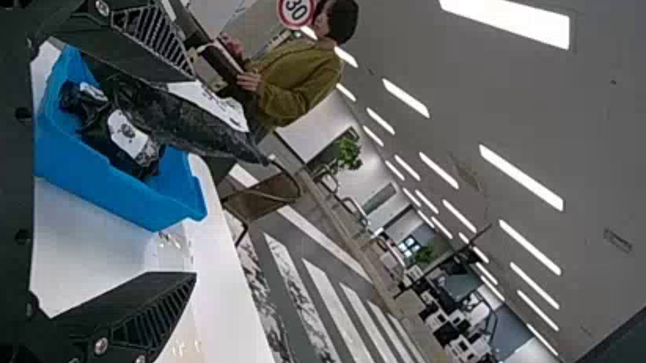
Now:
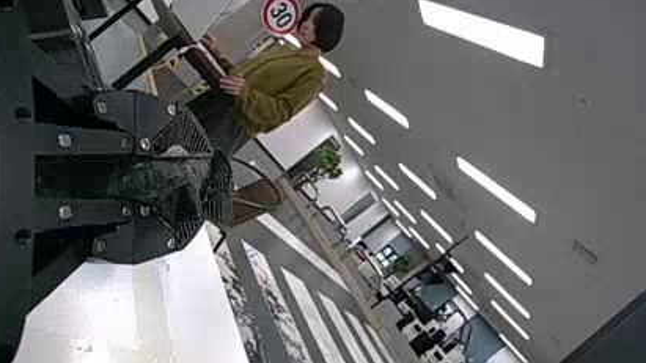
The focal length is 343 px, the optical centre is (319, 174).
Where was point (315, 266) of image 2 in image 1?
[336, 257]
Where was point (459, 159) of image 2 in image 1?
[481, 147]
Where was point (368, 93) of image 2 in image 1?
[386, 82]
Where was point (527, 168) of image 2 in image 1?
[553, 155]
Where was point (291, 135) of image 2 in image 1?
[310, 128]
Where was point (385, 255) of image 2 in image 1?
[408, 245]
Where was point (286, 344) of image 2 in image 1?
[309, 334]
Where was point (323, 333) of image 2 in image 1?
[345, 323]
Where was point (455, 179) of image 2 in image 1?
[477, 167]
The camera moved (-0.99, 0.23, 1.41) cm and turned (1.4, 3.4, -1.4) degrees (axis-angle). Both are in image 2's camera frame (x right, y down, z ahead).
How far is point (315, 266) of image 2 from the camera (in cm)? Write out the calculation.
In image 1: (336, 257)
Lens distortion: small
Without the rotation = (336, 257) rotated by (-1.4, -3.4, 1.4) degrees = (314, 266)
Disparity in x = 314 - 315 = -1 px, too small to triangulate
Depth by eye ≈ 561.7 cm
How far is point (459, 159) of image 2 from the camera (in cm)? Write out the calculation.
In image 1: (481, 147)
Lens distortion: small
Without the rotation = (481, 147) rotated by (-1.4, -3.4, 1.4) degrees = (457, 160)
Disparity in x = 457 - 459 = -2 px, too small to triangulate
Depth by eye ≈ 466.2 cm
